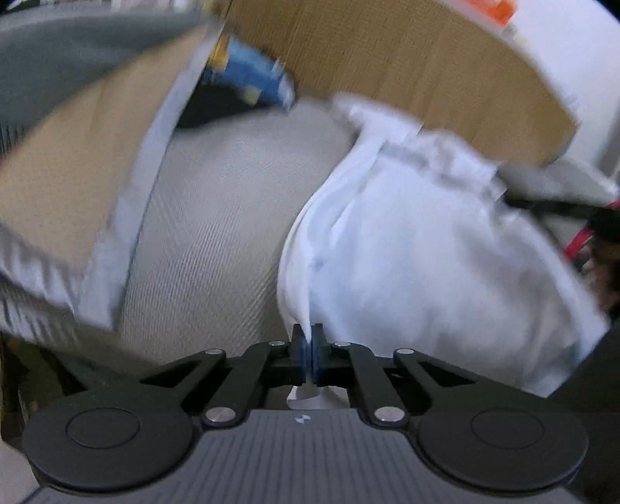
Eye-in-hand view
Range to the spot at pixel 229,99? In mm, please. 365 mm.
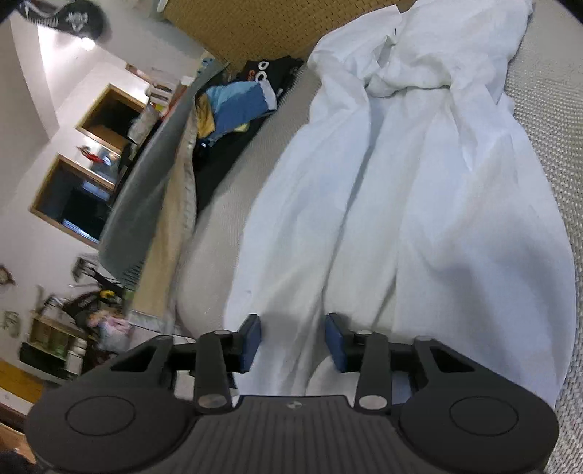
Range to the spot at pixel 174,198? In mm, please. 489 mm.
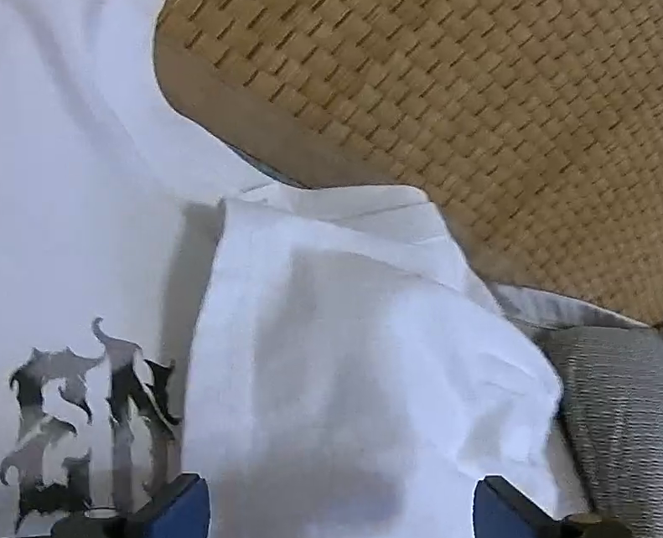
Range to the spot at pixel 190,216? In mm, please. 225 mm.
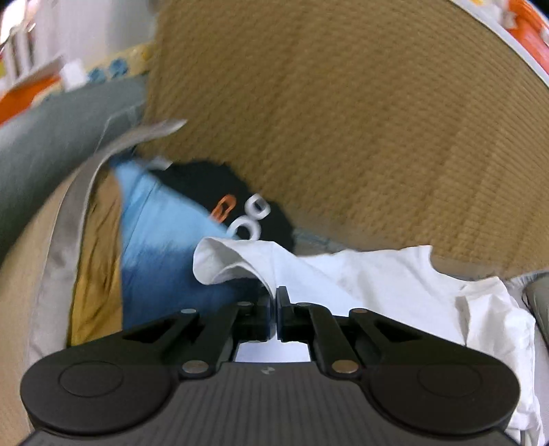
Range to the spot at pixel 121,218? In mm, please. 162 mm.
